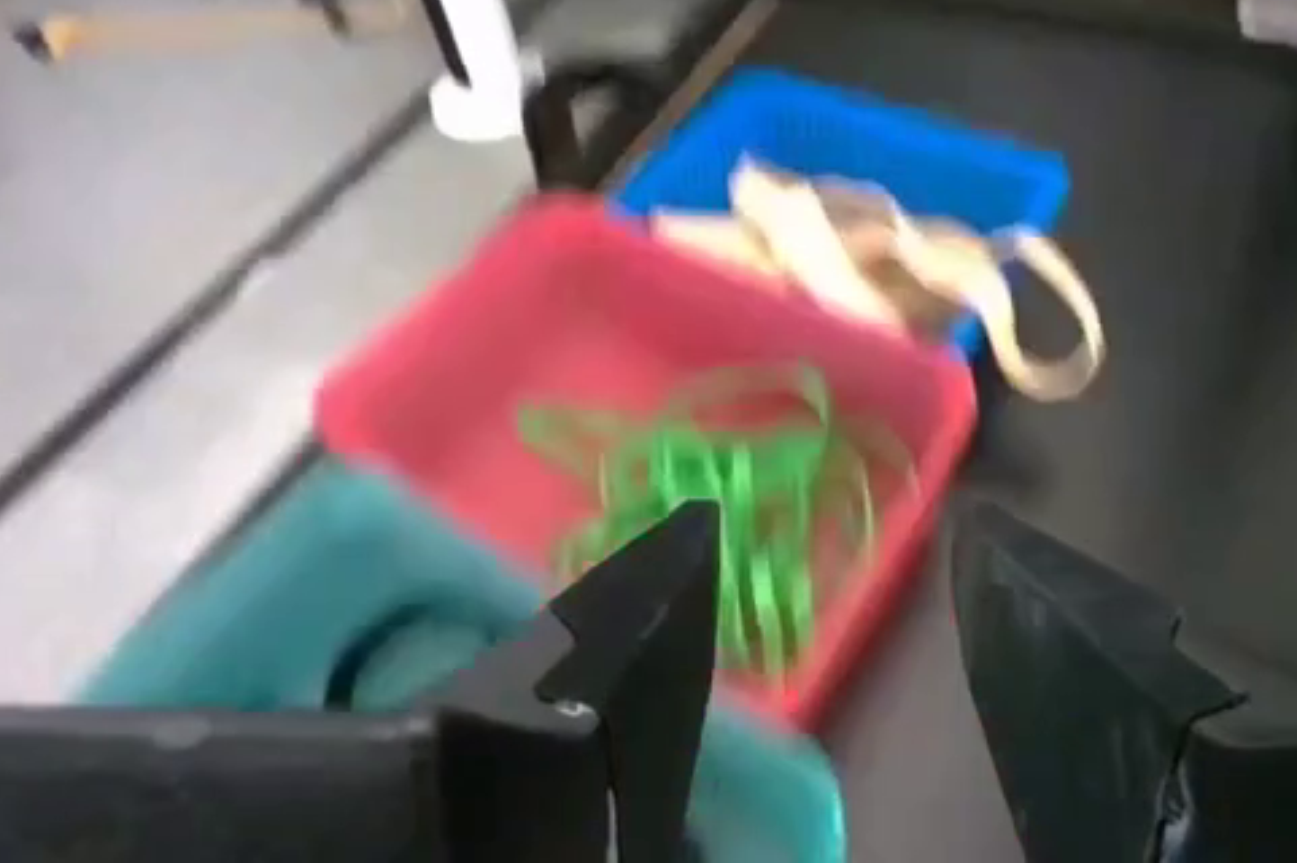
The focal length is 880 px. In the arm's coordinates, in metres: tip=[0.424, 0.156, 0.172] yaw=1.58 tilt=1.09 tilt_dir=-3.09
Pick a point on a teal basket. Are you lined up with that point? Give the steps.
Teal basket: at (297, 581)
Where the gripper would land if it went straight down: (850, 812)
Offset right in the image ≈ -0.162 m
Offset up in the image ≈ 0.074 m
Image right, in the arm's axes = (cos(yaw), sin(yaw)) = (cos(1.58), sin(1.58)) = (-0.009, 1.000)
Image up, in the arm's axes = (-sin(yaw), cos(yaw)) = (-1.000, -0.009)
Move = offset right · image right + offset up · image up = -0.162 · (-0.009, 1.000) + 0.074 · (-1.000, -0.009) = (-0.073, -0.163) m
Goal = tip + move = (0.424, 0.156) + (-0.073, -0.163) = (0.351, -0.007) m
Distance to move = √((-0.073)² + (-0.163)²) = 0.179 m
Lined up (within 0.02 m)? 0.179 ≥ 0.02, so no
